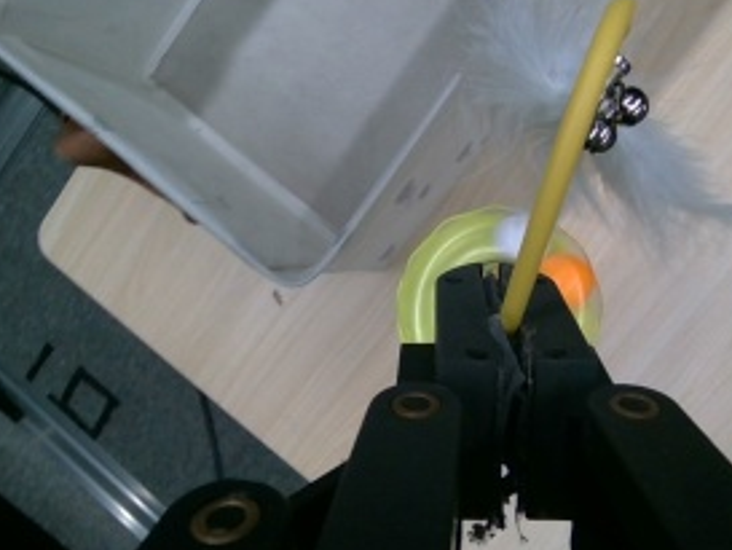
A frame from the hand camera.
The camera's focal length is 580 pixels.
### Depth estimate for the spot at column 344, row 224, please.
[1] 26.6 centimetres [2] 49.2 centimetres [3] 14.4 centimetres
2

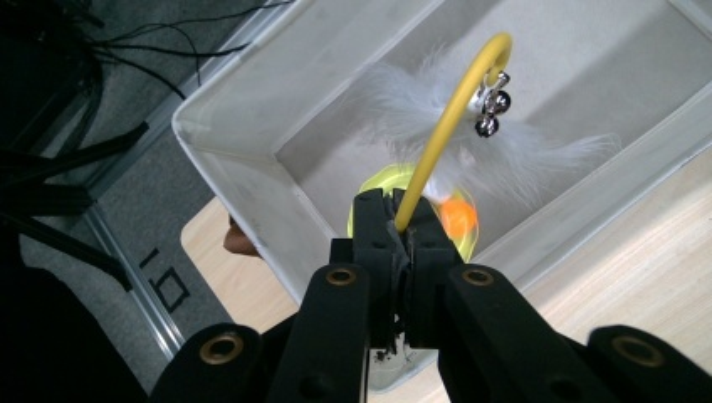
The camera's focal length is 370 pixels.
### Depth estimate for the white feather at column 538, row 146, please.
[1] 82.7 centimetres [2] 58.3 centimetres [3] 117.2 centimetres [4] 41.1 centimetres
4

